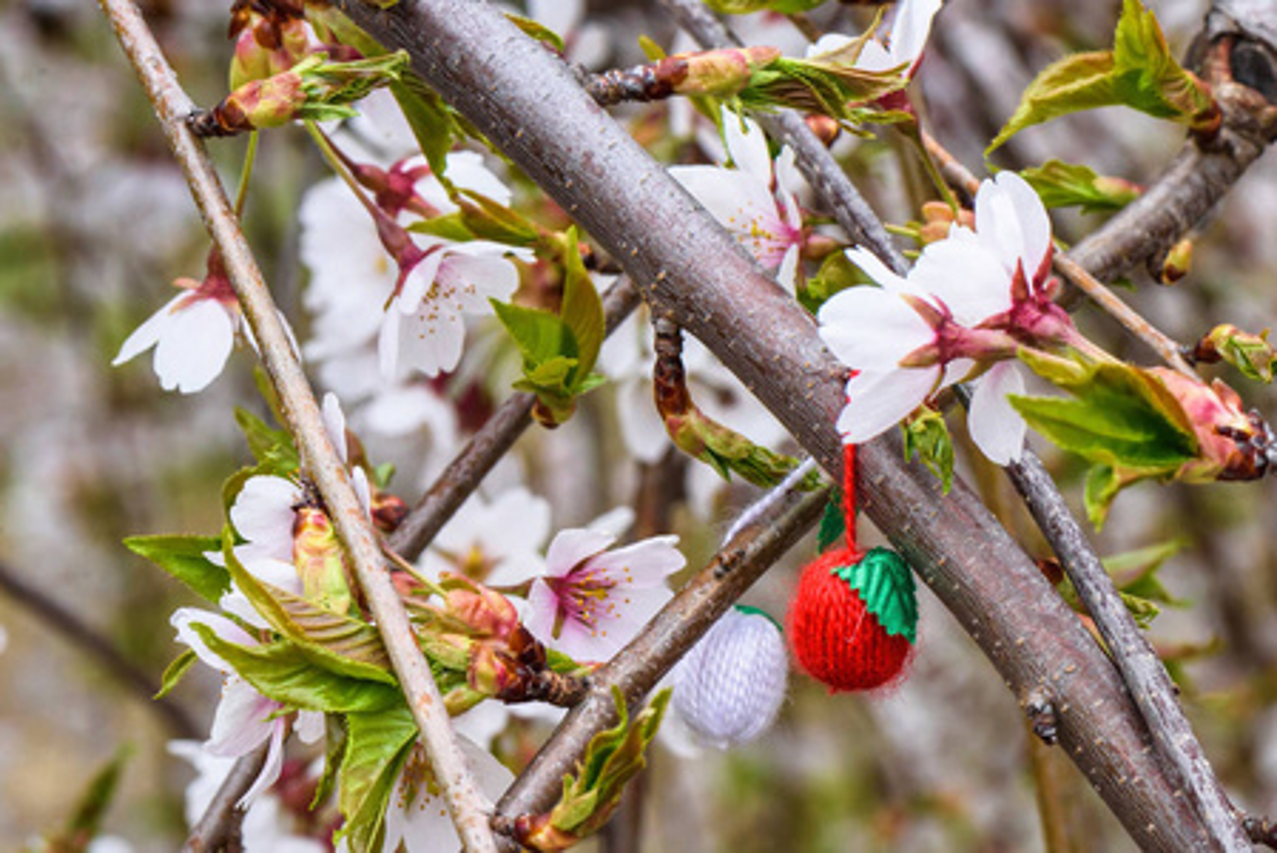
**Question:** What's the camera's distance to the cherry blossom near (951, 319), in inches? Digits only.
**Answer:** 13.0

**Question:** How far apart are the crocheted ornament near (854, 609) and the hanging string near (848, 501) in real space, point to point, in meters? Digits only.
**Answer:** 0.026

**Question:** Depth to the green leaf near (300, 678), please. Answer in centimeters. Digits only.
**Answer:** 32.5

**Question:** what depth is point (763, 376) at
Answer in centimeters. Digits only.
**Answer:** 34.9

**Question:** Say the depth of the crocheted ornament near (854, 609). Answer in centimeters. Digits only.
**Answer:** 36.5

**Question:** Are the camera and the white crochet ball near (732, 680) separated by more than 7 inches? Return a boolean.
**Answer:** true

